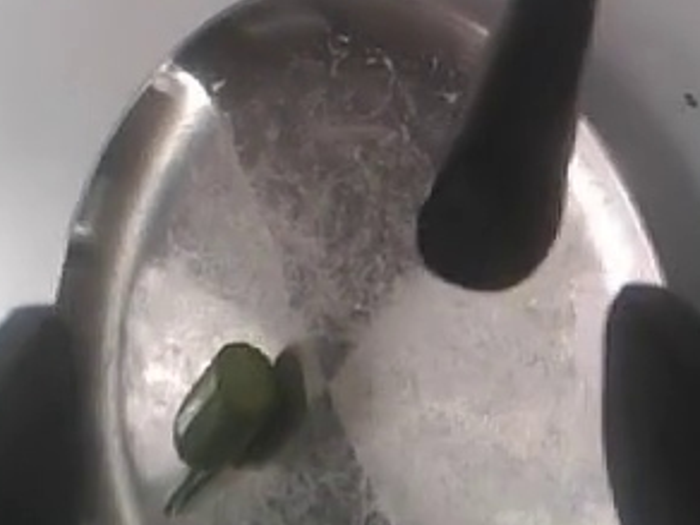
### For this photo, is the surface at (339, 169) or the surface at (463, 219) closer to the camera?
the surface at (463, 219)

### Check whether the surface at (497, 346) lies at a greater depth than the surface at (99, 353).
no

### Tell me whether the surface at (303, 8) is closer to the camera than the surface at (454, 224).
no

### How far off is the surface at (497, 346) from the surface at (463, 219) (cm)?
21.4 centimetres

